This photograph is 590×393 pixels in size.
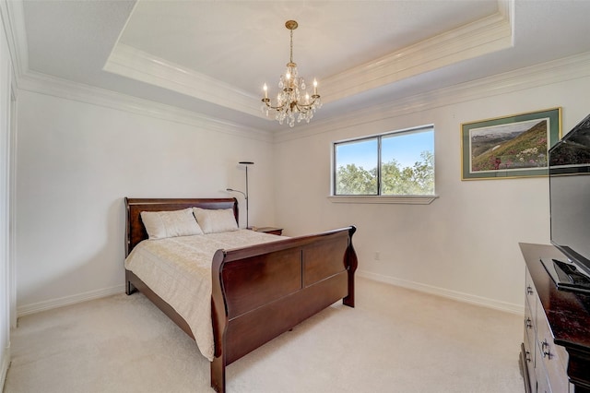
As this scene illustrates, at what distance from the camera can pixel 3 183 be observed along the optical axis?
173 cm

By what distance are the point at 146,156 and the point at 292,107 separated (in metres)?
2.33

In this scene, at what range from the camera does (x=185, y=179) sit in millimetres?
3934

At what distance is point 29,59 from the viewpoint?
2.46 metres

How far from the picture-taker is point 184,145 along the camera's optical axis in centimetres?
393

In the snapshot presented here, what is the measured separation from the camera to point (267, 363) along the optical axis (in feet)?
6.36

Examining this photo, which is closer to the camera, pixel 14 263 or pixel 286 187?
pixel 14 263

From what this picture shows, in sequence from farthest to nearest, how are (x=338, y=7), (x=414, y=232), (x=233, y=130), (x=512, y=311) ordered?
(x=233, y=130) > (x=414, y=232) > (x=512, y=311) > (x=338, y=7)

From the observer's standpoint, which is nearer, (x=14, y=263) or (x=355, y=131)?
(x=14, y=263)

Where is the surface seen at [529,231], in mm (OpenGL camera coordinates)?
(2450, -361, -2670)

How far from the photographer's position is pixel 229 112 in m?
3.92

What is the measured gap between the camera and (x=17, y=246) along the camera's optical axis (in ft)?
8.75

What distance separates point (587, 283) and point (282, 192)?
14.0 feet

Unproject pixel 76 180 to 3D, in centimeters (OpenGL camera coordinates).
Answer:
(-257, 19, -301)

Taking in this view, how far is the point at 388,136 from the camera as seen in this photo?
3.78 m

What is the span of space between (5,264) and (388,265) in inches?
154

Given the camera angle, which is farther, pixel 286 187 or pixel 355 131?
pixel 286 187

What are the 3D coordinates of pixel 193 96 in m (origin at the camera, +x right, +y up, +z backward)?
(-1.33, 1.31, -3.34)

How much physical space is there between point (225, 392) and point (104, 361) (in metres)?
1.06

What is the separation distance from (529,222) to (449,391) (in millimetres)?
2026

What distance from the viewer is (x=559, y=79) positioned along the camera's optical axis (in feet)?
8.25

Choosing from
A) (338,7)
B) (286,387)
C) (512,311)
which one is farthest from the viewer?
(512,311)

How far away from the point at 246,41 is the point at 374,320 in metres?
3.12
